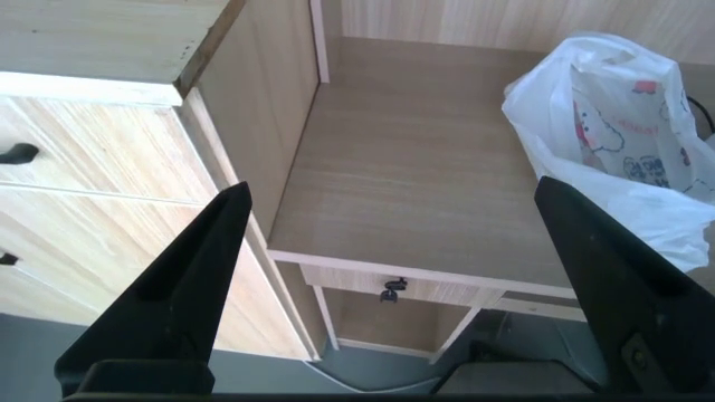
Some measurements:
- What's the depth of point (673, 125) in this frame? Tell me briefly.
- The estimated depth of point (673, 125) from the camera is 0.49 meters.
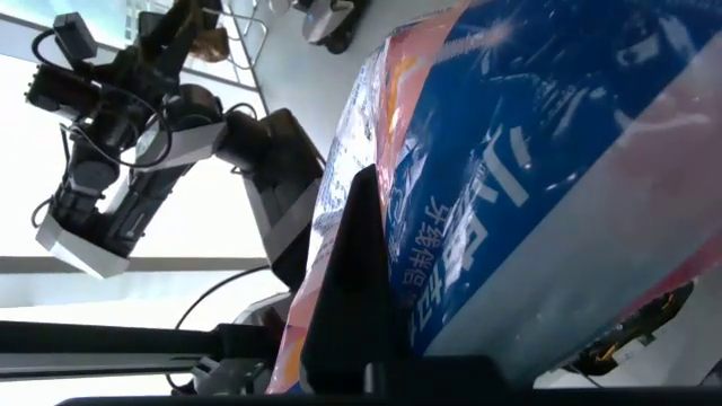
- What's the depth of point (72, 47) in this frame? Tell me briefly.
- The estimated depth of point (72, 47) from the camera is 0.41 meters.
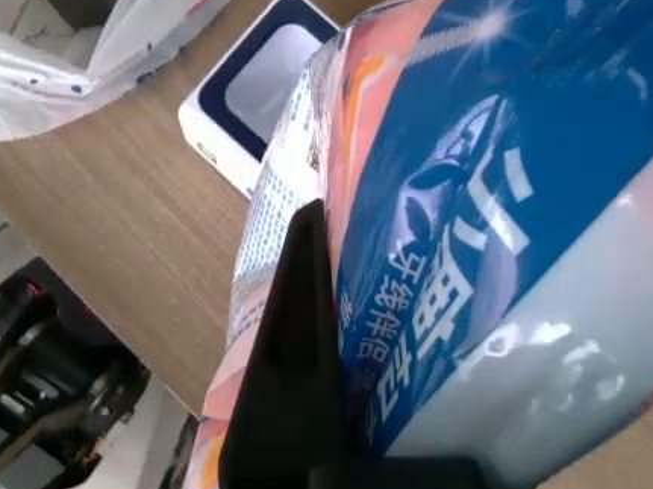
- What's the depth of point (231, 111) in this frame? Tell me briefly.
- The estimated depth of point (231, 111) from the camera is 0.30 meters.
